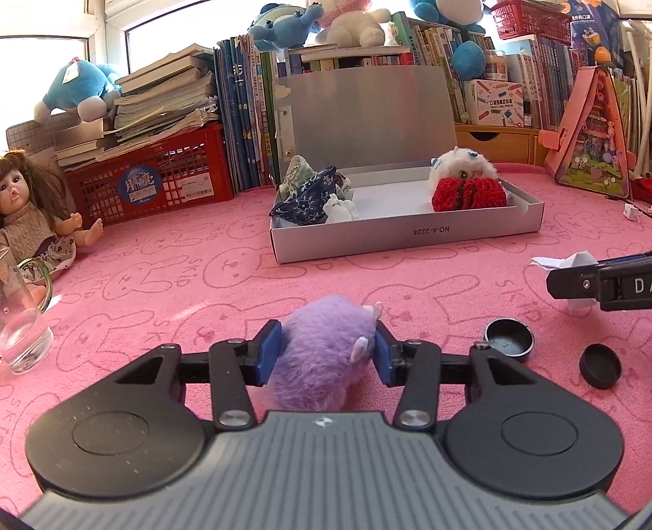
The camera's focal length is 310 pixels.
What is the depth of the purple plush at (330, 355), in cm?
13.4
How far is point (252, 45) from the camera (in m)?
0.42
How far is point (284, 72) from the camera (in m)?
0.47
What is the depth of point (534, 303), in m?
0.19
